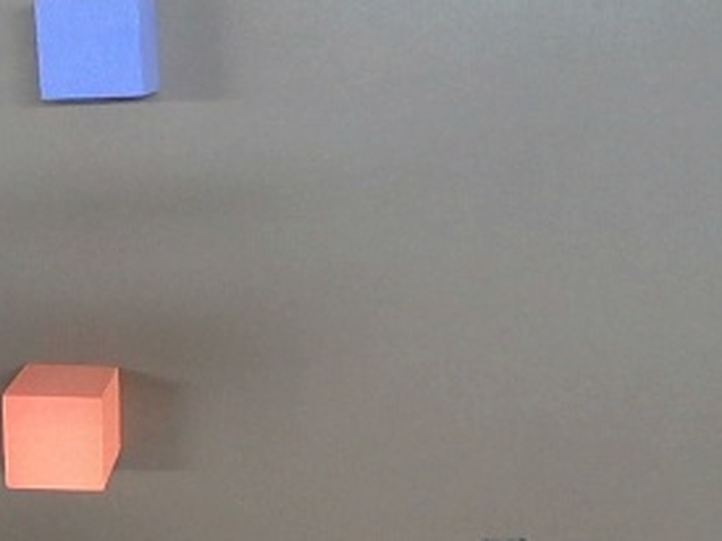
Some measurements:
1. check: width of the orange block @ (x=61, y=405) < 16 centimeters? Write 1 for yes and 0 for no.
1
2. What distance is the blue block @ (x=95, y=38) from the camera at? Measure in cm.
58.1 centimeters.
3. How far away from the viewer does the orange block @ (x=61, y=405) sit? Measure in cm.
62.3 centimeters.
